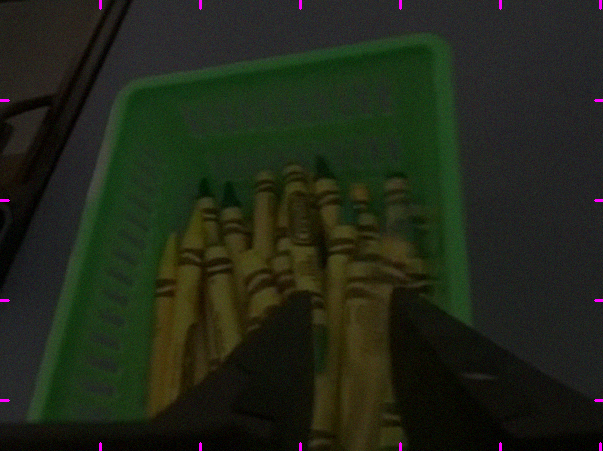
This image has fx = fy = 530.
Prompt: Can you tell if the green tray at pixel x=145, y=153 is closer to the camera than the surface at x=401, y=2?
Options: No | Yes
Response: Yes

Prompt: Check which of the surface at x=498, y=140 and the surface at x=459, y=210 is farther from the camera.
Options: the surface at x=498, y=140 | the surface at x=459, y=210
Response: the surface at x=498, y=140

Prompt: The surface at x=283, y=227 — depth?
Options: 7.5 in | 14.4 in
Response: 7.5 in

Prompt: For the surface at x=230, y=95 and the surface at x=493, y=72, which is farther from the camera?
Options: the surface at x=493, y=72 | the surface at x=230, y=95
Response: the surface at x=493, y=72

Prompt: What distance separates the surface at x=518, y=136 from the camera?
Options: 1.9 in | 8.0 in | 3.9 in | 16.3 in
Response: 8.0 in

